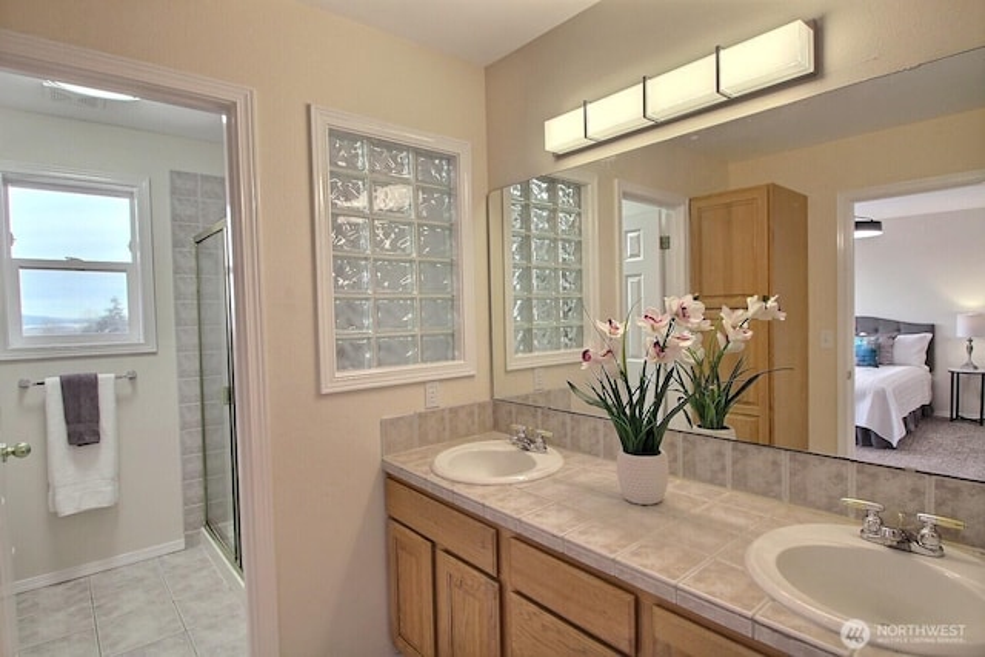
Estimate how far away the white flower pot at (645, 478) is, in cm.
139.4
